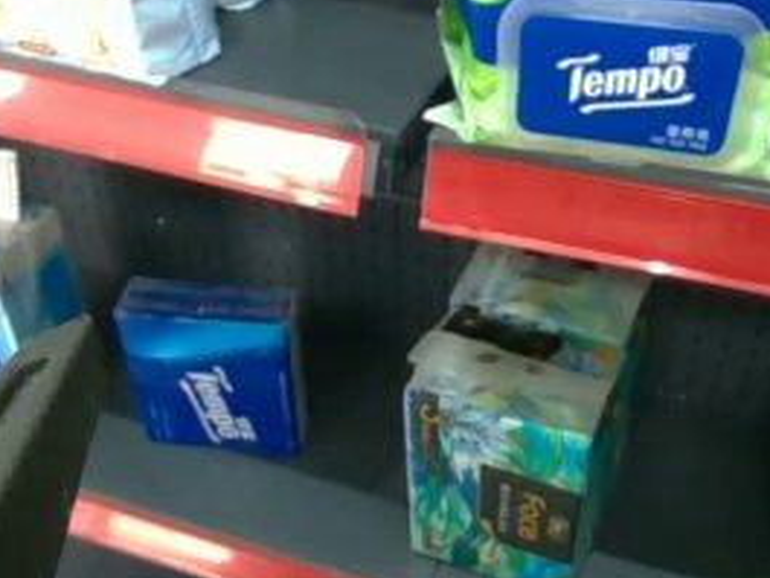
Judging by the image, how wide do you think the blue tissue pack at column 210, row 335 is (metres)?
Roughly 0.15 metres.
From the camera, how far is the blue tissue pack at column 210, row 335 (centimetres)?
Around 77 centimetres.
